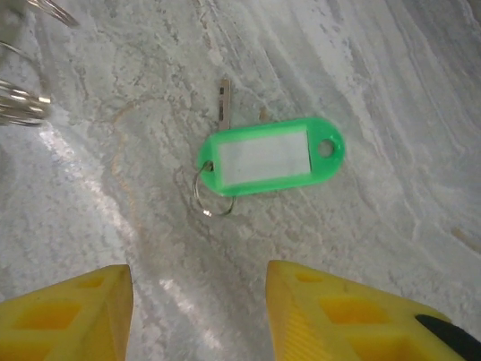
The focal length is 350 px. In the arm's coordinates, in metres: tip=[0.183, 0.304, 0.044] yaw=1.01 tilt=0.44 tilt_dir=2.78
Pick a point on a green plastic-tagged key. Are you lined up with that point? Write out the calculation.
Green plastic-tagged key: pixel (295, 153)
Going straight down, the gripper lands at: (207, 246)
Offset right in the image ≈ 0.031 m
Offset up in the image ≈ 0.032 m
Image right, in the arm's axes = (cos(yaw), sin(yaw)) = (cos(1.01), sin(1.01)) = (0.532, 0.847)
Image up, in the arm's axes = (-sin(yaw), cos(yaw)) = (-0.847, 0.532)
Move = offset right × image right + offset up × image up = 0.031 × (0.532, 0.847) + 0.032 × (-0.847, 0.532) = (-0.011, 0.043) m
Target = tip + move = (0.183, 0.304) + (-0.011, 0.043) = (0.172, 0.347) m
Distance to move = √((-0.011)² + 0.043²) = 0.044 m
Lined up (within 0.02 m)? 0.044 ≥ 0.02, so no
